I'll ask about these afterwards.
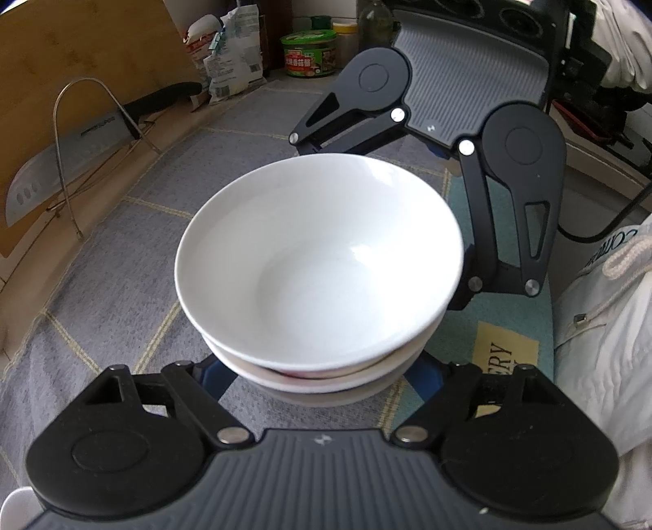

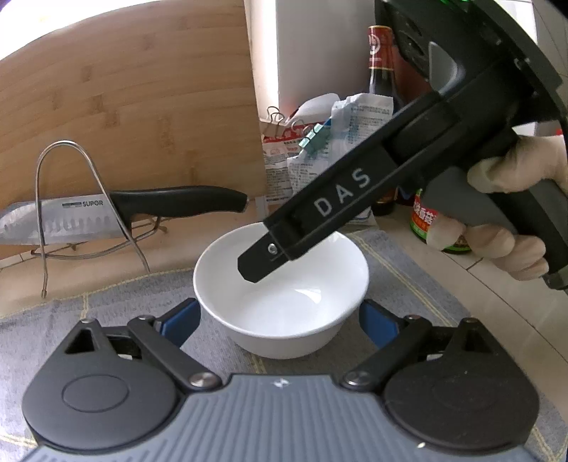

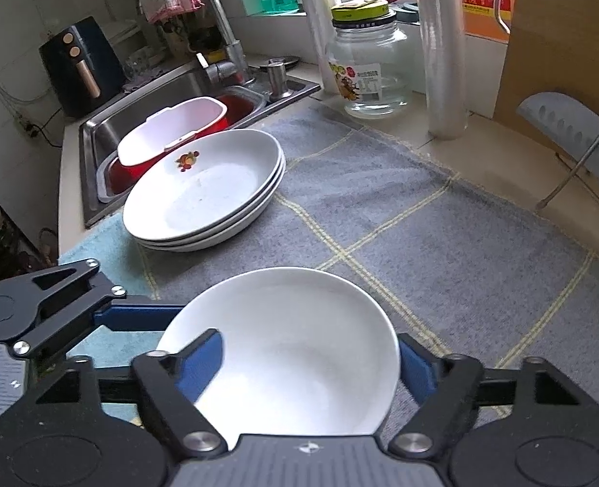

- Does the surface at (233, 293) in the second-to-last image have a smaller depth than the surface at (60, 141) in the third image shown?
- yes
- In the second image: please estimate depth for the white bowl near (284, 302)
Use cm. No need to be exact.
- 20 centimeters
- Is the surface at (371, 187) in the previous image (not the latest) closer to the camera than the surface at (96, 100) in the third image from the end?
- yes
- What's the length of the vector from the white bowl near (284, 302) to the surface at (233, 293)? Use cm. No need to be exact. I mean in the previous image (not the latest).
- 4 centimeters
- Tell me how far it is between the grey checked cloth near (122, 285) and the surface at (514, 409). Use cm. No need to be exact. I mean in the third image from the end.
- 26 centimeters
